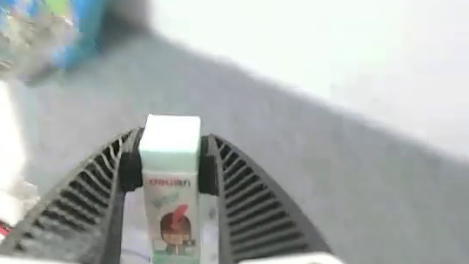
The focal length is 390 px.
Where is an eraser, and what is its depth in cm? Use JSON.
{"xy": [170, 200], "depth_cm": 12.5}
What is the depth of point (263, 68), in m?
0.577
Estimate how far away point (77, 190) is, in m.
0.097
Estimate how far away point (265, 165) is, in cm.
46.0
